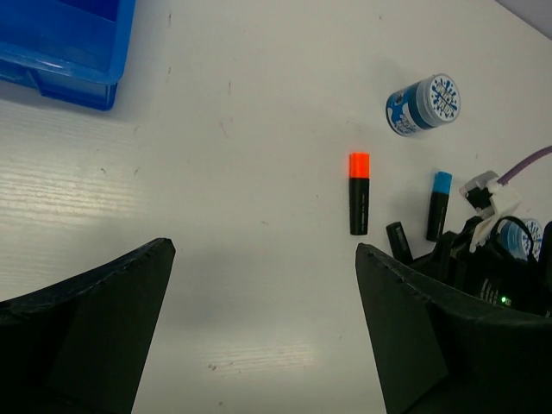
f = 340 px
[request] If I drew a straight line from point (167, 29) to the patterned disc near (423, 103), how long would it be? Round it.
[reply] 31 centimetres
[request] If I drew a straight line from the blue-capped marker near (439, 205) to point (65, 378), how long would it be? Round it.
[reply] 51 centimetres
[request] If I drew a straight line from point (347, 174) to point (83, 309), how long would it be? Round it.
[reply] 39 centimetres
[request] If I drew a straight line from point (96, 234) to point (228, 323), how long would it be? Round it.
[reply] 16 centimetres
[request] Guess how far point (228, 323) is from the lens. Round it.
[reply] 36 centimetres
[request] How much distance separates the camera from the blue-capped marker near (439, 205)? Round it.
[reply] 50 centimetres
